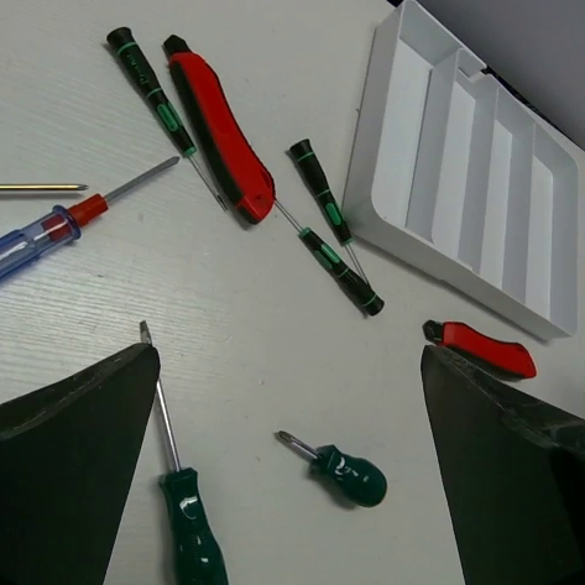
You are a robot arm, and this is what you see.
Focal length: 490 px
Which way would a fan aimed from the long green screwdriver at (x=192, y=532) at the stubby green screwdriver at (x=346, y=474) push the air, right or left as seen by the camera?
Right

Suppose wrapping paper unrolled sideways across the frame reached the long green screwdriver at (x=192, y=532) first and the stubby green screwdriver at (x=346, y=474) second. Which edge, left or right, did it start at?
Left

